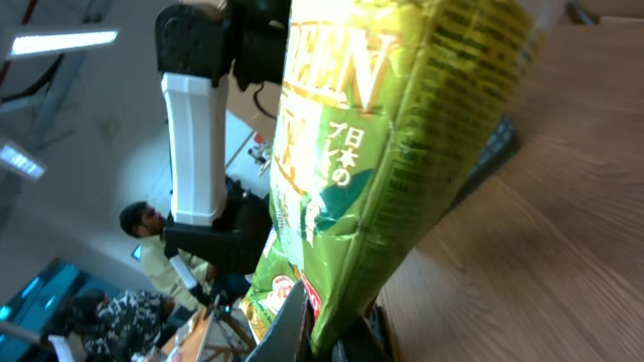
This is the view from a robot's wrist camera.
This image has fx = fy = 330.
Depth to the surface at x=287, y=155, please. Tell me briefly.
That's 3.3 inches.
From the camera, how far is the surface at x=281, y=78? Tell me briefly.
The surface at x=281, y=78 sits about 13.1 inches away.
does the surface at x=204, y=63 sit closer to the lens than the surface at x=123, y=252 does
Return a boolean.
True
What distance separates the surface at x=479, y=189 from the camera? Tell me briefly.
About 27.4 inches.
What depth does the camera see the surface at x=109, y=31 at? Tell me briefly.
100.8 inches from the camera.
